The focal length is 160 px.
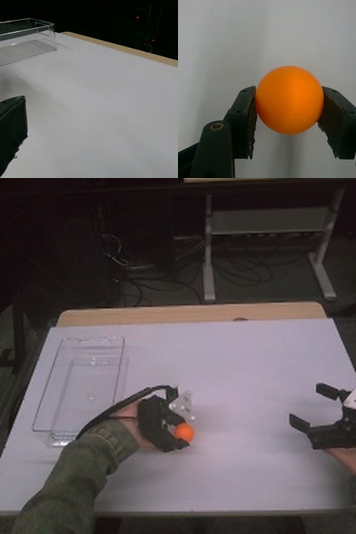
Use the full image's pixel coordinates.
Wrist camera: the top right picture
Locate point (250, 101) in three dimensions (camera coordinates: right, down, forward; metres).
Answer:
(-0.008, 0.006, 0.080)

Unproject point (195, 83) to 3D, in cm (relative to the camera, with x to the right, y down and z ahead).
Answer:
(-7.6, -0.6, 17.4)

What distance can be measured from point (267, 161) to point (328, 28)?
0.479ft

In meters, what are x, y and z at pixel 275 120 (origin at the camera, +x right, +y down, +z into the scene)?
(0.004, 0.015, 0.076)

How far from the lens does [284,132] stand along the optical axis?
79 mm

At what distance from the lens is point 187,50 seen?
0.593ft

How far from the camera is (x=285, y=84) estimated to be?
2.99 inches

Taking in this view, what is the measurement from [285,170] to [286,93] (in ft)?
0.35

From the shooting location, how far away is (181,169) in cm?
5.8

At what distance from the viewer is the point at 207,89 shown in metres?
0.17

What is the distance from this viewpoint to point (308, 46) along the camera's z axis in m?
0.16

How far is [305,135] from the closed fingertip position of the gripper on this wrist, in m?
0.06

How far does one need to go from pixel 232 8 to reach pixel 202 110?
11.6 cm

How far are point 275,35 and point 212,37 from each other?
6.9 cm

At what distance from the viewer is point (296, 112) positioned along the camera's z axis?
0.07 m

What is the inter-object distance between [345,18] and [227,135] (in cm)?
16.6

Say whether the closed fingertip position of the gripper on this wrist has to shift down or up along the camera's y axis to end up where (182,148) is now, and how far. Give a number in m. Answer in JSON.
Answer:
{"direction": "down", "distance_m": 0.053}

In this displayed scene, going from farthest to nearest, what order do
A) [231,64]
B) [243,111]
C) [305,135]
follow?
[231,64], [305,135], [243,111]

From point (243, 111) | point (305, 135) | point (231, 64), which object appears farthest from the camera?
point (231, 64)

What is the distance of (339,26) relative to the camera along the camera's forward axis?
0.16 m

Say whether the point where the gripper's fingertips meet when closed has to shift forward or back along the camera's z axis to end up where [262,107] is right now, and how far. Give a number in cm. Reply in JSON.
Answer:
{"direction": "back", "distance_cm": 3.3}

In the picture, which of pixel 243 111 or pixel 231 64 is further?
pixel 231 64

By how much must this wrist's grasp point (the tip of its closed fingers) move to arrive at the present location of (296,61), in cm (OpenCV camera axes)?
(1.5, -3.5, 4.9)

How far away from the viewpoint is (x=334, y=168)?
14.4cm

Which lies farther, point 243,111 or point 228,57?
point 228,57

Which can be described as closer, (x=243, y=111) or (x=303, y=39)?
(x=243, y=111)
